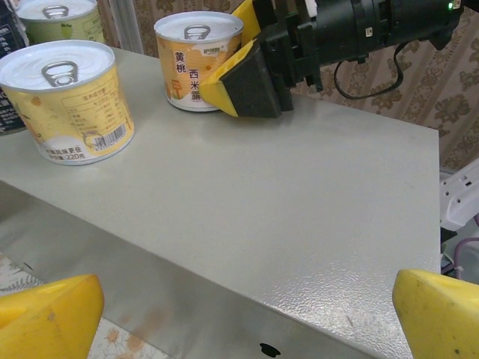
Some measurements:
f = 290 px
[request] Which 3D move takes the blue can near column 12, row 41 to the printed label near column 80, row 123, stated as camera left/right, up/down and forward/back distances? Answer in mm. Use signs: + is right and up and forward. Answer in JSON.
[reply] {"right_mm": 57, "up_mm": -62, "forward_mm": -12}
[request] Move the yellow can near column 62, row 86, not the camera: which way, horizontally, gets it centred in the image? Answer in JSON.
[reply] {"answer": "right"}
[request] Would translating the green-labelled can near column 50, row 20 in the image's +x direction increase its horizontal distance from the gripper? Answer in JSON.
[reply] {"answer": false}
[request] Which direction in the image, down or up, should the printed label near column 80, row 123 be moved toward the green-labelled can near column 50, row 20? Answer in JSON.
[reply] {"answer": "up"}
[request] Picture the gripper moving 400 mm forward the way it points: would its fingertips end up past the green-labelled can near column 50, row 20? Answer in JSON.
[reply] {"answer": true}
[request] Relative to the green-labelled can near column 50, row 20, is the yellow can near column 62, row 86 up or down in the image? Answer in JSON.
[reply] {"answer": "down"}
